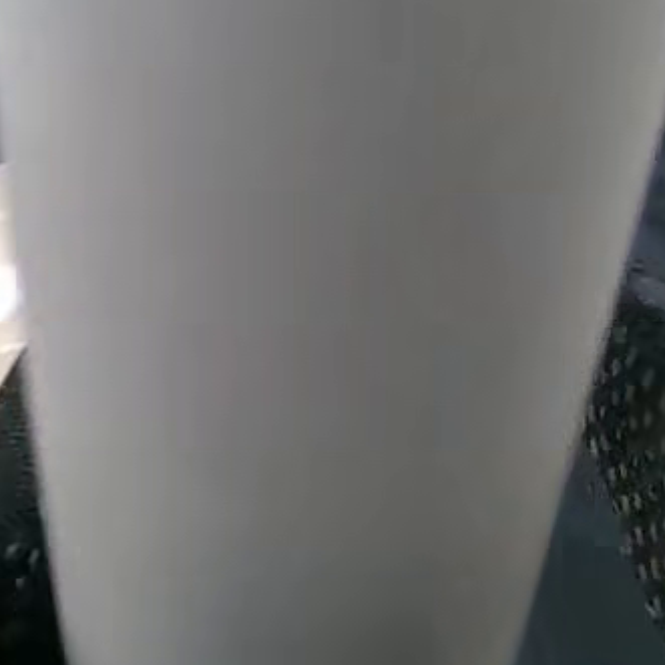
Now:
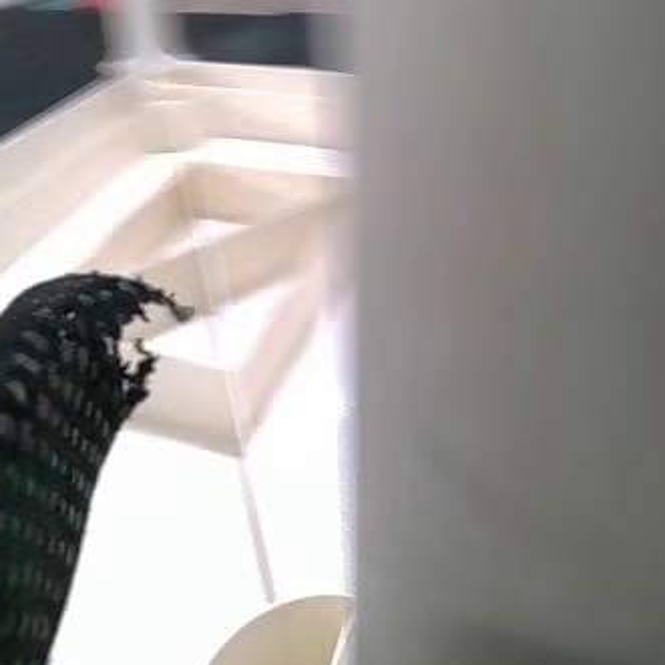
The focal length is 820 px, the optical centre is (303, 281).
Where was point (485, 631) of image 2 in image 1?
out of view
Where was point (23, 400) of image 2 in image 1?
on the gripper
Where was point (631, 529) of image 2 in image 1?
out of view
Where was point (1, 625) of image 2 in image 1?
on the gripper
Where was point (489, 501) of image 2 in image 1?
out of view
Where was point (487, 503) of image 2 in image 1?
out of view
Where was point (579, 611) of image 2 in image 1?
out of view
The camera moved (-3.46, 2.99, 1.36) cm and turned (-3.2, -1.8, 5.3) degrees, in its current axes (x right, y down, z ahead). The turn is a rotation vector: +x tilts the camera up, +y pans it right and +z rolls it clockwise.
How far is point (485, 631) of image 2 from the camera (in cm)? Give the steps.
Match in image 1: out of view, so can't triangulate
Estimated depth: about 7.4 cm
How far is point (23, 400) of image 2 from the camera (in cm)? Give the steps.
Match in image 1: it moves with the camera, so can't triangulate
Estimated depth: about 7.3 cm
